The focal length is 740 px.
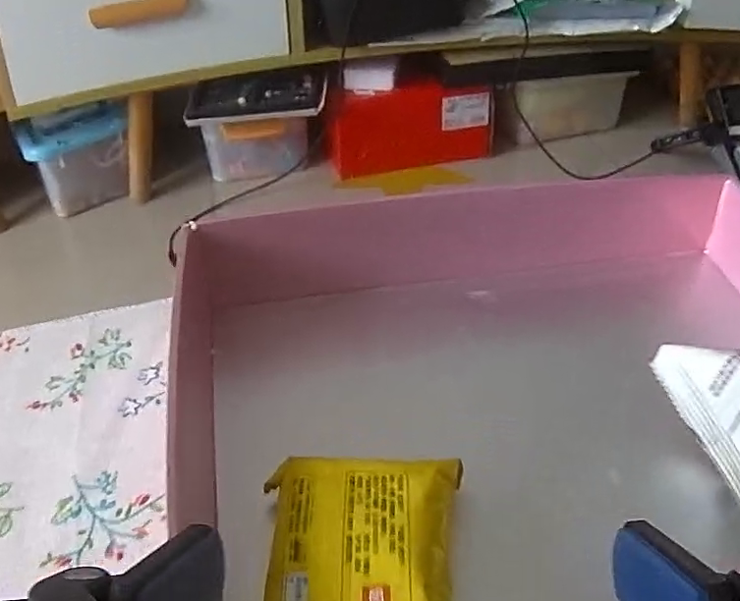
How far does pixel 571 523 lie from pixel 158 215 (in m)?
0.858

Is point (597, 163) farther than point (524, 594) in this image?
Yes

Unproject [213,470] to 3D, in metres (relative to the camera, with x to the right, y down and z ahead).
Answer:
(-0.054, 0.058, 0.244)

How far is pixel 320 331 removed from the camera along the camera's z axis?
30.0cm

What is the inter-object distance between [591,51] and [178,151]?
0.616 metres

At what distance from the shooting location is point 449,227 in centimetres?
30.8

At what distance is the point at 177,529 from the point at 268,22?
0.794 m

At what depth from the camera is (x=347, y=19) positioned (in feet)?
2.870

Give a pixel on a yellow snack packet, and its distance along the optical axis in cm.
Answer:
(365, 553), 19.2 cm

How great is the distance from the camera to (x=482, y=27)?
2.985 ft

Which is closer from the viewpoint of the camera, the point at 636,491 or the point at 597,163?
the point at 636,491

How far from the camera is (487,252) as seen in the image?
0.318 metres

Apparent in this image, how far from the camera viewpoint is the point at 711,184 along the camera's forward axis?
31.6cm

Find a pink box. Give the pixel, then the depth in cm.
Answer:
(447, 229), 30.9 cm

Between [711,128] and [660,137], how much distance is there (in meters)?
0.084

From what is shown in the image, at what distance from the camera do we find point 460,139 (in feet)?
3.372

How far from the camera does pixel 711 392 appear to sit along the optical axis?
0.707ft

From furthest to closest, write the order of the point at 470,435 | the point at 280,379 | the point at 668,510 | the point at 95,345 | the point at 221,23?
the point at 221,23 > the point at 95,345 > the point at 280,379 > the point at 470,435 > the point at 668,510

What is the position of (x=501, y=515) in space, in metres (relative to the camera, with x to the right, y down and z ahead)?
(0.043, 0.070, 0.230)
